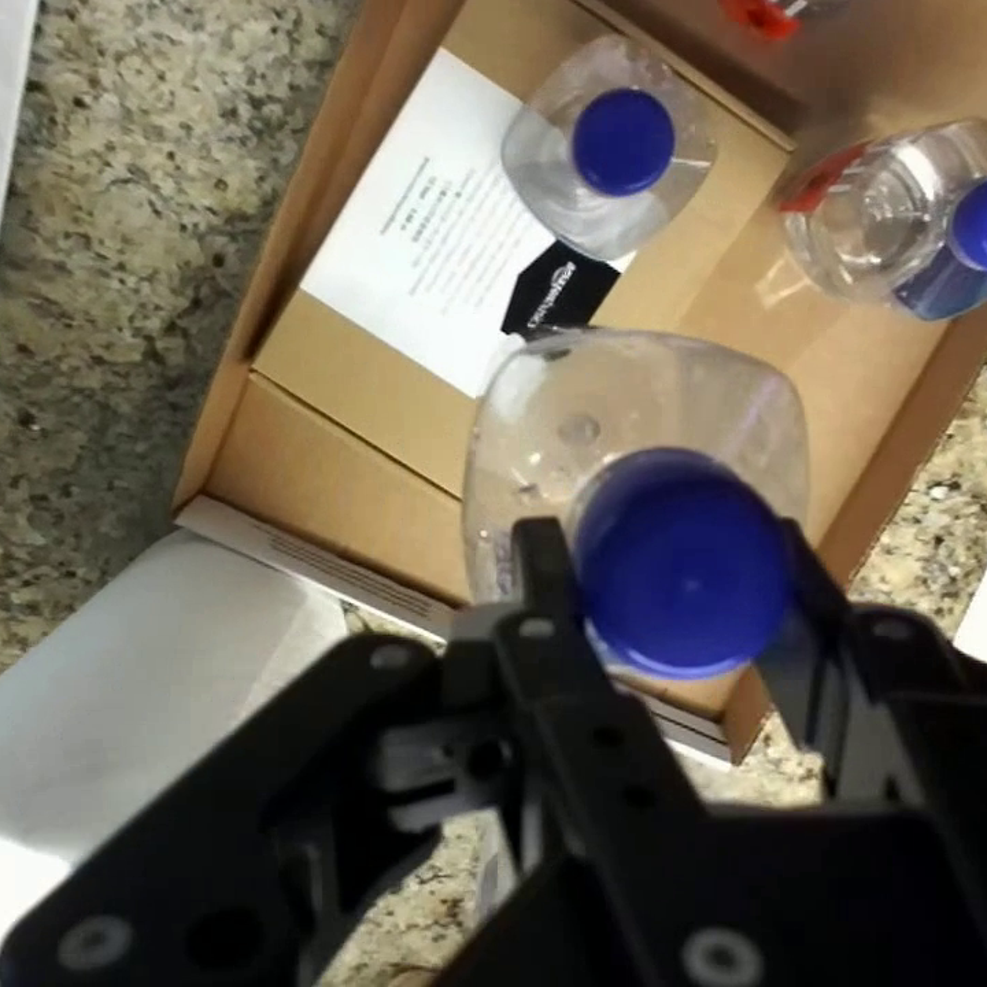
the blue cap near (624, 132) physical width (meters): 0.030
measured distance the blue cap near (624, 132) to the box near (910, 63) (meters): 0.258
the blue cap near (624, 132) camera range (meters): 0.296
